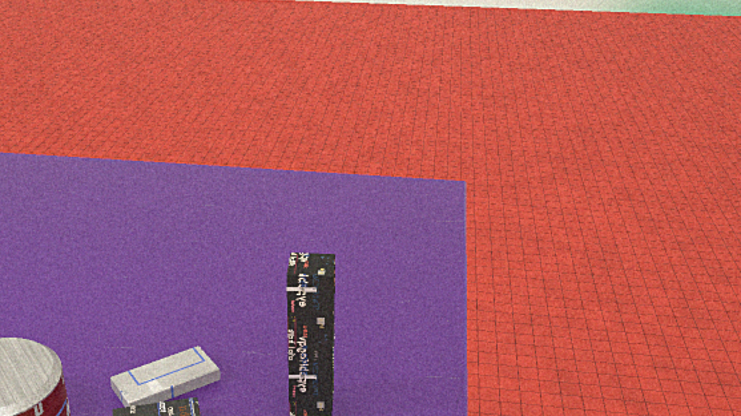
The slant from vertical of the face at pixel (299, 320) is 0 deg.
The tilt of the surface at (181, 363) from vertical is 90 deg.
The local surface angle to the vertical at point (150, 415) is 89 deg.
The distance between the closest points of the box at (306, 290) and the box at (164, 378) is 5.5 centimetres.
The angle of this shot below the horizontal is 27 deg.
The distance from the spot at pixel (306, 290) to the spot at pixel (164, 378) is 14.3 centimetres.
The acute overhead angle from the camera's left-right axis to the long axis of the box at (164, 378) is 36 deg.
